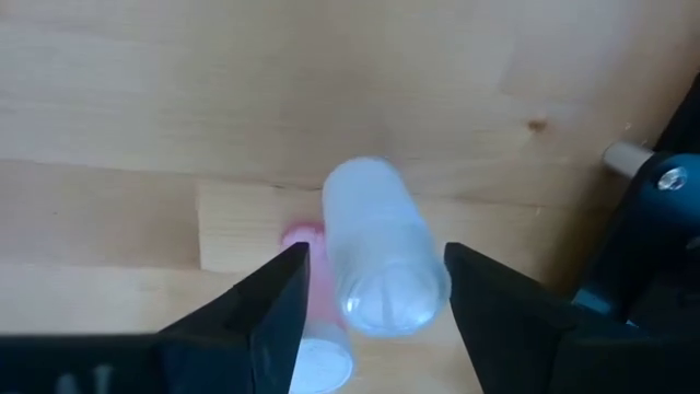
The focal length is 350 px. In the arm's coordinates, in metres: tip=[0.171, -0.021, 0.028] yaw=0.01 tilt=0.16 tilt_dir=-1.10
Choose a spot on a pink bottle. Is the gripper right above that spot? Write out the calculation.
Pink bottle: pixel (307, 329)
Where the gripper would land: (382, 254)
Gap right in the picture ≈ -0.023 m
Gap up in the picture ≈ -0.011 m
Picture right, in the arm's axes = (cos(yaw), sin(yaw)) = (cos(0.01), sin(0.01)) = (1.000, 0.010)
Picture up, in the arm's axes = (-sin(yaw), cos(yaw)) = (-0.010, 1.000)
Move = gap right × picture right + gap up × picture up = -0.023 × (1.000, 0.010) + (-0.011) × (-0.010, 1.000) = (-0.023, -0.011) m
Goal = tip + move = (0.171, -0.021) + (-0.023, -0.011) = (0.148, -0.032) m
Distance to move = √((-0.023)² + (-0.011)²) = 0.025 m
Lined up (within 0.02 m)? 0.025 ≥ 0.02, so no
